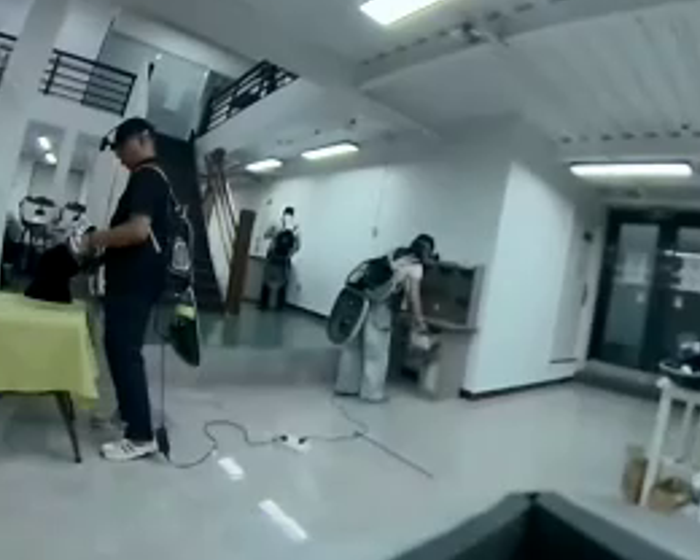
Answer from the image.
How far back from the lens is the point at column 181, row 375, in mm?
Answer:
Around 3191 millimeters.
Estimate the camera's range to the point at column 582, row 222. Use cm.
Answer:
It's roughly 423.0 centimeters from the lens.
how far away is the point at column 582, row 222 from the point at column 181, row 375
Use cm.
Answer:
Around 437.1 centimeters.
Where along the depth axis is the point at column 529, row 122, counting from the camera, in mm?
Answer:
Looks like 3633 millimeters.
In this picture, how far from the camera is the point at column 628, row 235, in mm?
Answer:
Roughly 4178 millimeters.
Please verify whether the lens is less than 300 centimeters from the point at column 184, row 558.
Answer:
Yes.
